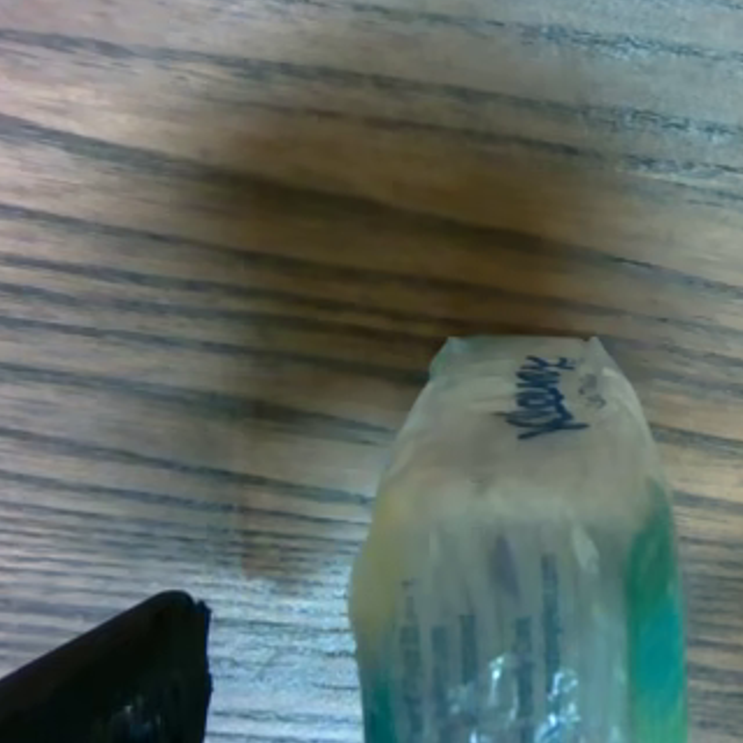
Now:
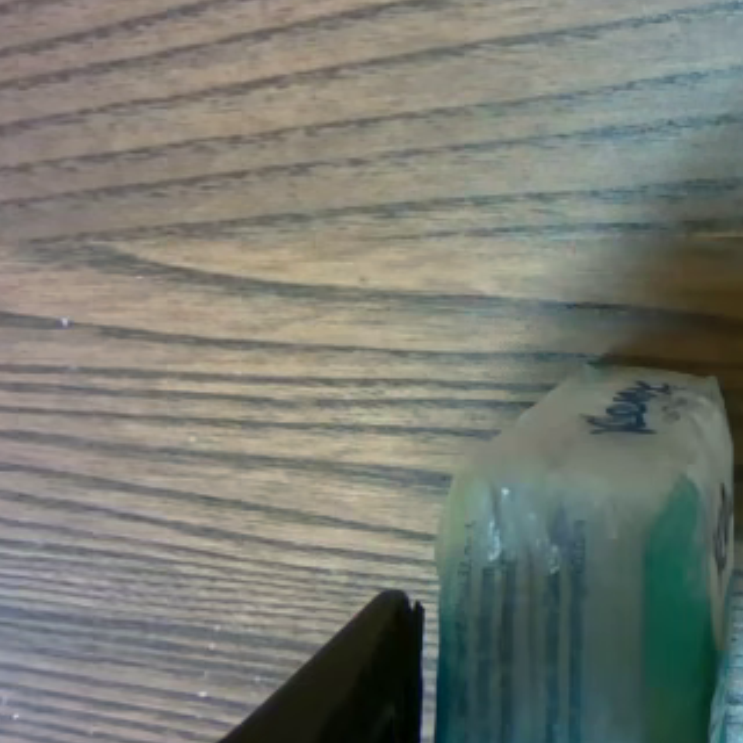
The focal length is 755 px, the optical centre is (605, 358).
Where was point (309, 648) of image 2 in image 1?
[72, 612]
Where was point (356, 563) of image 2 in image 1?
[154, 508]
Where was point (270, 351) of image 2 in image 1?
[44, 226]
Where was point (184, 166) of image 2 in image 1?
out of view
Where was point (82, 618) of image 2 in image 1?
out of view
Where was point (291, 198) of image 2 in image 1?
[99, 18]
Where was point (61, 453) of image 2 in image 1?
out of view
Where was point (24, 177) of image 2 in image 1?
out of view
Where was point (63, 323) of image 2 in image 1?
out of view
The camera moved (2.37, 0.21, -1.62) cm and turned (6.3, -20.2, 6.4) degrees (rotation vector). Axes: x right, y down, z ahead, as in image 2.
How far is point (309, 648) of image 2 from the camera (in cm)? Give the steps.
Same point in image 1: (72, 612)
Lens distortion: too large to triangulate
Depth by eye ~ 13.8 cm
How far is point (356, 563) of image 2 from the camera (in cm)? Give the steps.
Same point in image 1: (154, 508)
Lens distortion: small
With the camera's turn undone = (154, 508) rotated by (-6.3, 20.2, -6.4) degrees = (476, 603)
Disparity in x = 476 - 356 = 120 px
Pixels from centre = 476 - 605 = -129 px
Depth = (focal length * move right - pixels from centre * move ahead) / disparity = (755 * 2.37 - (-129) * (-1.62)) / 120 = (1789.35 - 208.98) / 120 = 1580.37 / 120 = 13.2 cm
